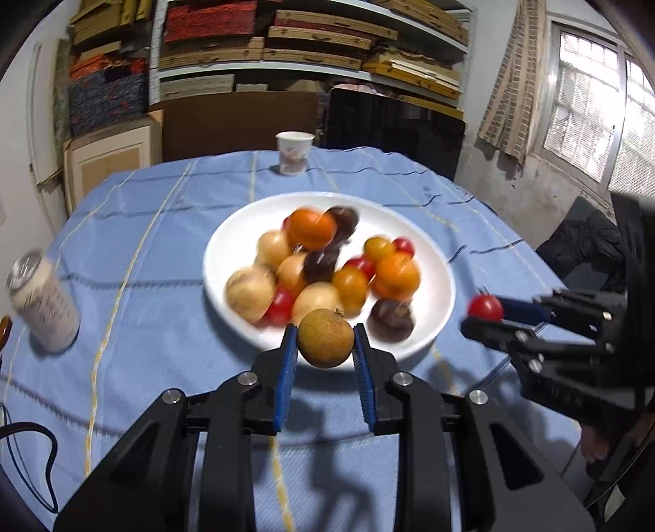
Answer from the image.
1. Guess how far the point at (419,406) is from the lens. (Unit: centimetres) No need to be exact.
The camera is 6 cm from the point at (419,406).
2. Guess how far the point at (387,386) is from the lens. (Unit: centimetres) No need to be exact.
The camera is 8 cm from the point at (387,386).
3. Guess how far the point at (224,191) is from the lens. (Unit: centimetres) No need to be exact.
The camera is 41 cm from the point at (224,191).
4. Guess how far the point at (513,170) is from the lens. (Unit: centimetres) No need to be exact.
The camera is 115 cm from the point at (513,170).
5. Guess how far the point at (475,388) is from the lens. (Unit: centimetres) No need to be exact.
The camera is 18 cm from the point at (475,388).
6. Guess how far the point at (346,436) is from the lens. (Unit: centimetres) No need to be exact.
The camera is 15 cm from the point at (346,436).
